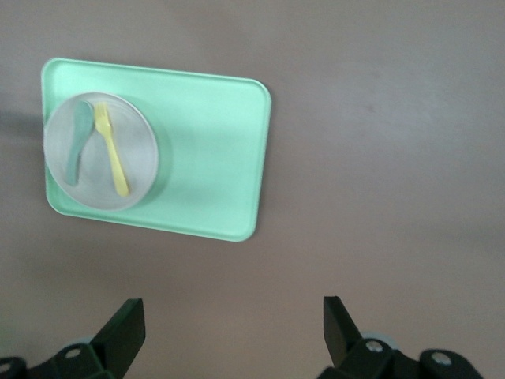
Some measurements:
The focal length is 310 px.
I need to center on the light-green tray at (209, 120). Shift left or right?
left
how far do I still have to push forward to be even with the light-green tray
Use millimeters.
347
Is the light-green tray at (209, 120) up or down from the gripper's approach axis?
up
